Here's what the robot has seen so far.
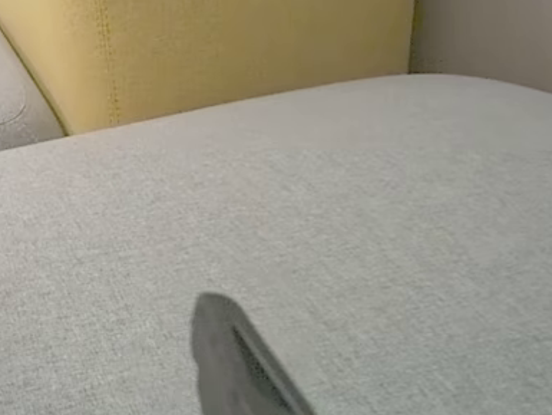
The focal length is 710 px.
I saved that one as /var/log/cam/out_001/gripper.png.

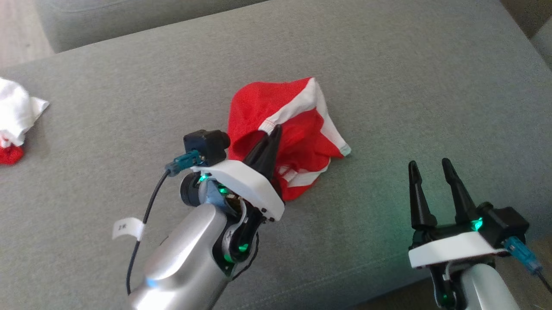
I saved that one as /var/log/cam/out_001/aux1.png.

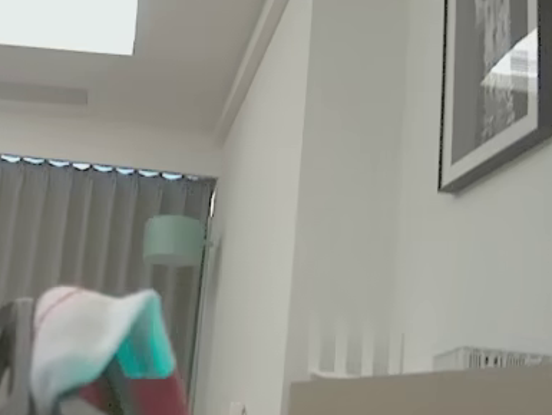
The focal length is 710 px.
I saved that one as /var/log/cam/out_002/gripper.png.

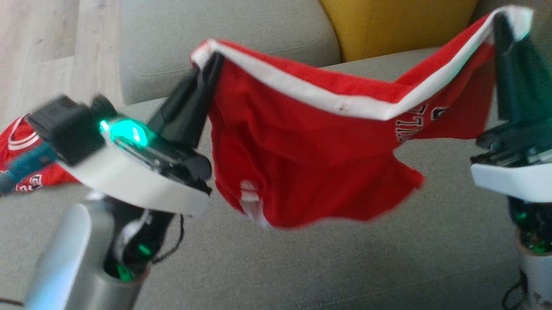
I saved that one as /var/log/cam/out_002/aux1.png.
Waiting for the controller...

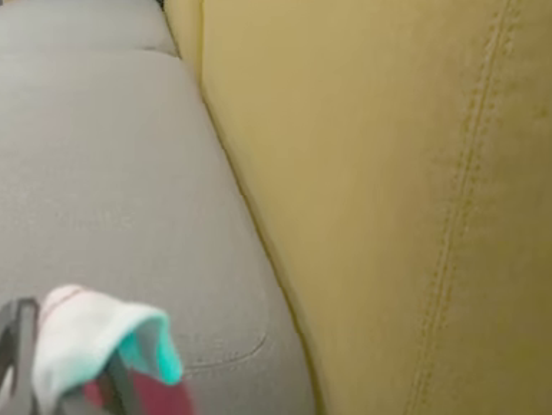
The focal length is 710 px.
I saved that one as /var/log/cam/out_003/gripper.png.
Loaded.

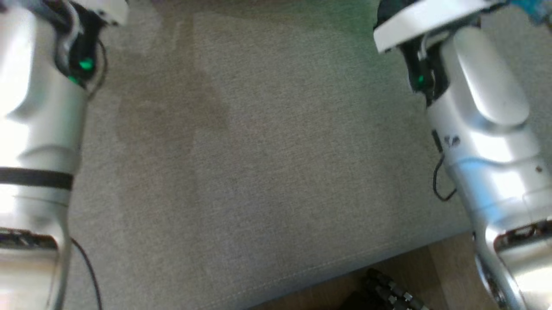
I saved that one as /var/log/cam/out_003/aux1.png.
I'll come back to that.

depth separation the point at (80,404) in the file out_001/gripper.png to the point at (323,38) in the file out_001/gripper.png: 435mm.
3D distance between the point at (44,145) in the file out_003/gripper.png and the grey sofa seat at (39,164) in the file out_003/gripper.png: 63mm.
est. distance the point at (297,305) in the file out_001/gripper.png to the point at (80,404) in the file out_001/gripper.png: 97mm.
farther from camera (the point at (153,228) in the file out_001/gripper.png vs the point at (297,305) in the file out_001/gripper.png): The point at (153,228) in the file out_001/gripper.png.
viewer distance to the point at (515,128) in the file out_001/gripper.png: 459mm.
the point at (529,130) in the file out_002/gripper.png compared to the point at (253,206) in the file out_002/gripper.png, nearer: The point at (529,130) in the file out_002/gripper.png.
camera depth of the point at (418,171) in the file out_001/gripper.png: 403mm.
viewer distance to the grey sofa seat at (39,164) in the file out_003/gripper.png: 716mm.
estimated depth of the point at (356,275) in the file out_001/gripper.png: 313mm.
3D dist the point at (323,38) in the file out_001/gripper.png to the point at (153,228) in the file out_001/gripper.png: 377mm.
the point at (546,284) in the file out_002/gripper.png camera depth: 1467mm.
